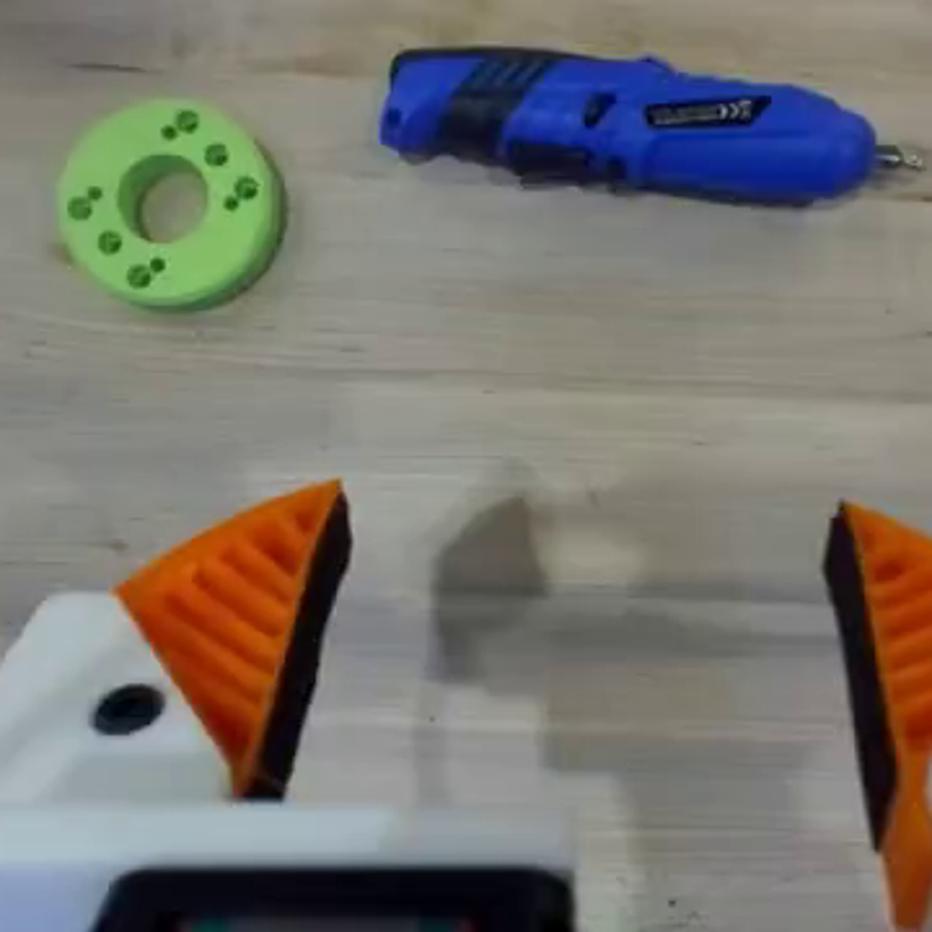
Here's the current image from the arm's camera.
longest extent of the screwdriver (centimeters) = 23
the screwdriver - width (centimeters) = 5
